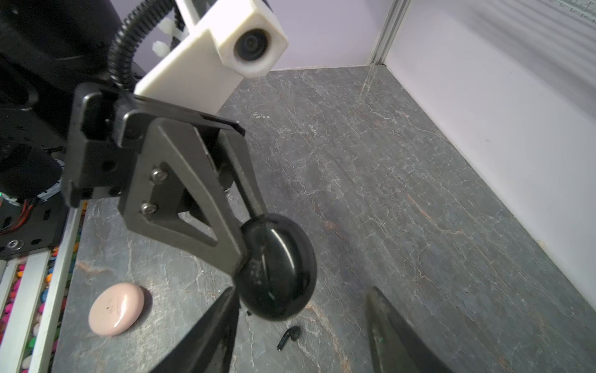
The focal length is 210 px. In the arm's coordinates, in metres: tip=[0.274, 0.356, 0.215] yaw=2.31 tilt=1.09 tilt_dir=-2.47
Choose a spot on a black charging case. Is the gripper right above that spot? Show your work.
Black charging case: pixel (277, 268)
Where the gripper would land: (297, 300)
Error right in the picture ≈ -0.010 m
Error up in the picture ≈ 0.012 m
Picture right, in the arm's axes = (cos(yaw), sin(yaw)) = (cos(2.31), sin(2.31)) = (-0.674, 0.739)
Picture up, in the arm's axes = (-sin(yaw), cos(yaw)) = (-0.739, -0.674)
Move = error right × picture right + error up × picture up = -0.010 × (-0.674, 0.739) + 0.012 × (-0.739, -0.674) = (-0.002, -0.015) m
Target = tip + move = (0.274, 0.356) + (-0.002, -0.015) = (0.272, 0.341) m
Distance to move = √((-0.002)² + (-0.015)²) = 0.015 m
Lined up (within 0.02 m)? 0.015 < 0.02, so yes
